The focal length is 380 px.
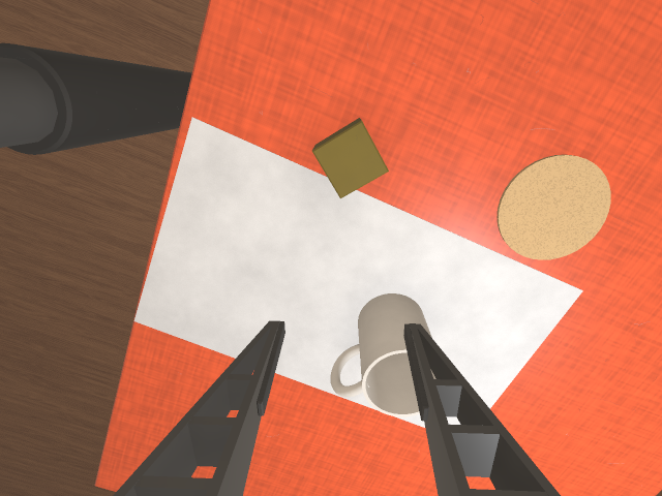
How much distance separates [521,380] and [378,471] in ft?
0.735

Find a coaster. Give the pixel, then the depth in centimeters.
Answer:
(553, 207), 36.3 centimeters

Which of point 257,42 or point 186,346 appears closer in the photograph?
point 257,42

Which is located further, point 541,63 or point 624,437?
point 624,437

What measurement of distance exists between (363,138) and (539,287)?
0.251 metres

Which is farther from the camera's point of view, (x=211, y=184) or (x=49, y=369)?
(x=49, y=369)

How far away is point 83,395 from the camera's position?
166.3 cm

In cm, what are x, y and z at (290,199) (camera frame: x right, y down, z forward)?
(-4.0, -4.7, 37.0)

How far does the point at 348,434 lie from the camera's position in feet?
1.585

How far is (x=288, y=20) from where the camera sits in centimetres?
31.4

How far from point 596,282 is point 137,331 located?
50.3cm

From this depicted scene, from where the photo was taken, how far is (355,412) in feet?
1.540

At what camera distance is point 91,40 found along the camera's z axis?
3.755 feet

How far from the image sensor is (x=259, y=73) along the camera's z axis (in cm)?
33.0

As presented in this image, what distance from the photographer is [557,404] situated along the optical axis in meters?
0.456

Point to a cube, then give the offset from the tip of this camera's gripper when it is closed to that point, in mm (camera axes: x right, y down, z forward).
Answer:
(350,158), offset (11, -98, 188)

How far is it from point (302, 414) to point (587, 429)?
0.353 meters

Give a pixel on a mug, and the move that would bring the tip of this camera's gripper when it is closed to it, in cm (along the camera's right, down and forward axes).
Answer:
[379,344], offset (3.8, 6.0, 21.3)

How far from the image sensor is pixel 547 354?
430 mm

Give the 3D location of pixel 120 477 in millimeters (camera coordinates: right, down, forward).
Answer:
(-291, 319, 524)
